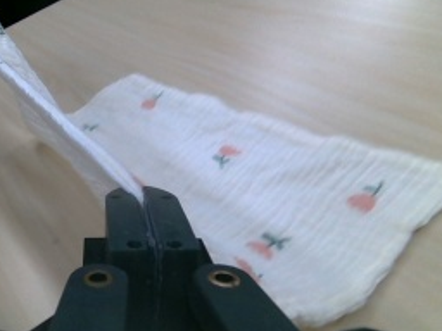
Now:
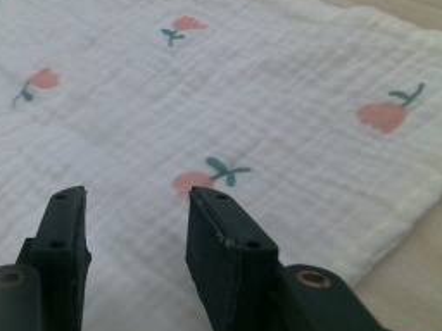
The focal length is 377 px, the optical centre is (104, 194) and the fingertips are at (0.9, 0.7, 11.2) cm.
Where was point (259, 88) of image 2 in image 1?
[284, 189]
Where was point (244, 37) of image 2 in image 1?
[267, 157]
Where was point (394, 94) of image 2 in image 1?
[366, 188]
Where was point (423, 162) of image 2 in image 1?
[391, 227]
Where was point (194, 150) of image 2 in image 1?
[253, 229]
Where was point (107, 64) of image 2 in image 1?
[182, 181]
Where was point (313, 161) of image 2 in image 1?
[327, 231]
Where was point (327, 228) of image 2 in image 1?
[343, 268]
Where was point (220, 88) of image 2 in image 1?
[259, 191]
